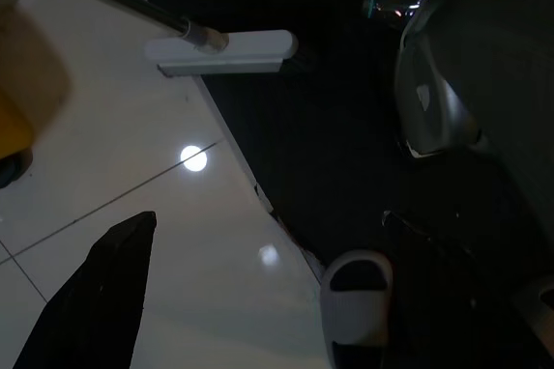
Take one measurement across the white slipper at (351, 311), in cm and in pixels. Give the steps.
Actual span ≈ 10.0 cm
Edges: (321, 311), (388, 311)
Apparent span = 388 − 321 = 67 px
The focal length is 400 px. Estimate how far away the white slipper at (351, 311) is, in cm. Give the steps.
Distance = focal length × actual span / apparent span = 400 × 10.0 / 67 = 59.7 cm
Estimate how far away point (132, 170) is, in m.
0.67
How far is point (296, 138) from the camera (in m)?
0.58
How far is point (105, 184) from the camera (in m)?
0.69
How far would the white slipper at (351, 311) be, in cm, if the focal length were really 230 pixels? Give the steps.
Distance = focal length × actual span / apparent span = 230 × 10.0 / 67 = 34.3 cm
